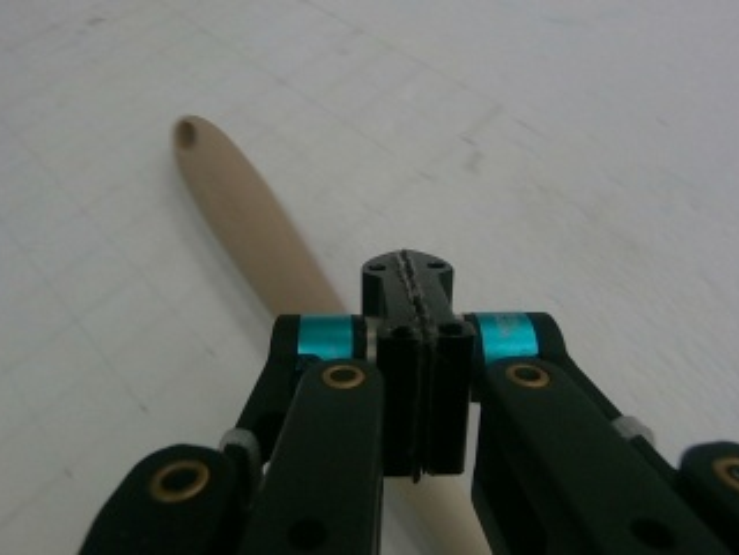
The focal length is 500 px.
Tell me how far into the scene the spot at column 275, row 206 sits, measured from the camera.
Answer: That's 6.8 inches.
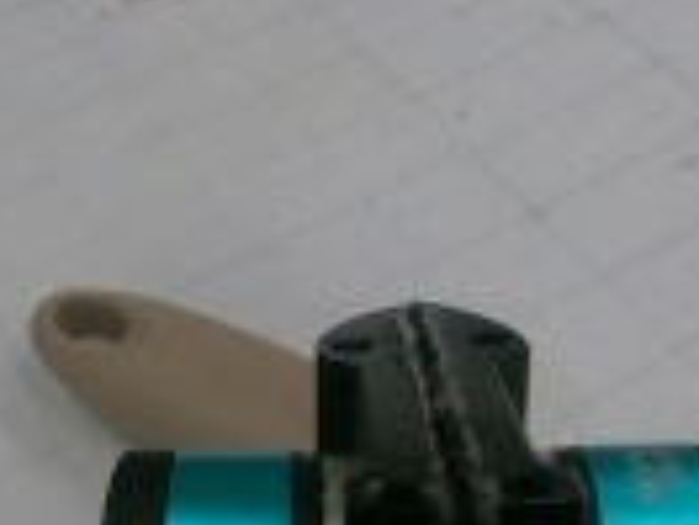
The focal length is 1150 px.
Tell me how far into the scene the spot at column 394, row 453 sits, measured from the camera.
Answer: That's 3.1 inches.
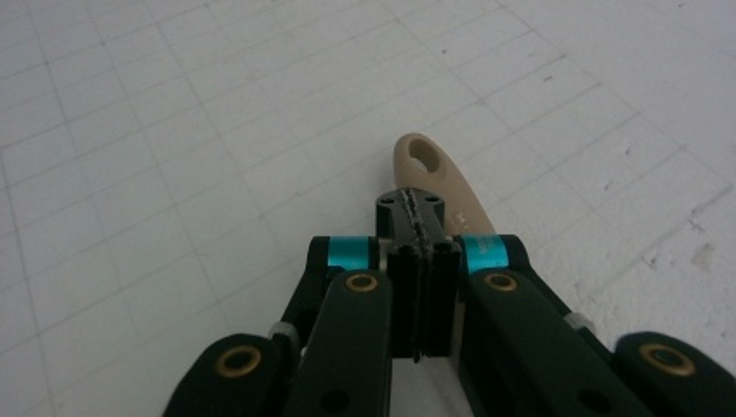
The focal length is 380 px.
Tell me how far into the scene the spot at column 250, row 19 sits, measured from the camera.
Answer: That's 6.8 inches.
